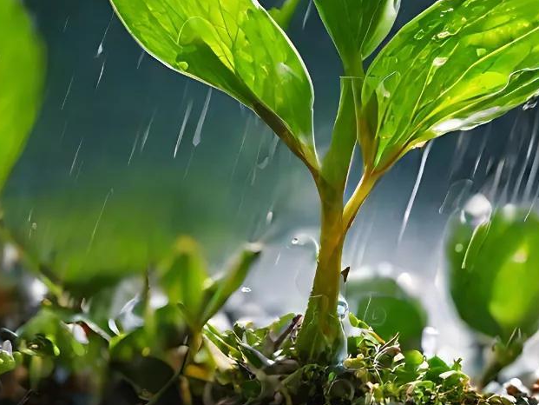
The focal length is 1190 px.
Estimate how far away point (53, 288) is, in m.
0.136
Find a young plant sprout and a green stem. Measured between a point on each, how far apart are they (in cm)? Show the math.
Young plant sprout: at (358, 20), depth ≈ 11.7 cm
Green stem: at (331, 241), depth ≈ 12.0 cm
Offset across the image ≈ 2.2 cm
Depth offset = 12.0 - 11.7 = 0.3 cm
Straight-line distance = √(offset across the image² + depth offset²) = √(2.2² + 0.3²) = 2.2 cm
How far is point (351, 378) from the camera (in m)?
0.124
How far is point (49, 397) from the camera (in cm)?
12.6
